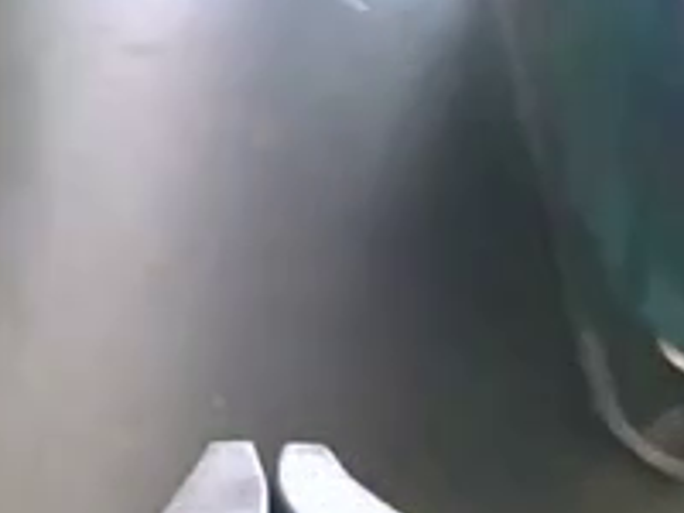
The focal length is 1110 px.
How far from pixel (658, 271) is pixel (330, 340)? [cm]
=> 8.7 cm
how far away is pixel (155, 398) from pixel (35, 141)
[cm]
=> 8.0 cm
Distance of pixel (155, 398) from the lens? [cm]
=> 26.1 cm
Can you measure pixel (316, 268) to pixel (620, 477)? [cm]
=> 9.6 cm
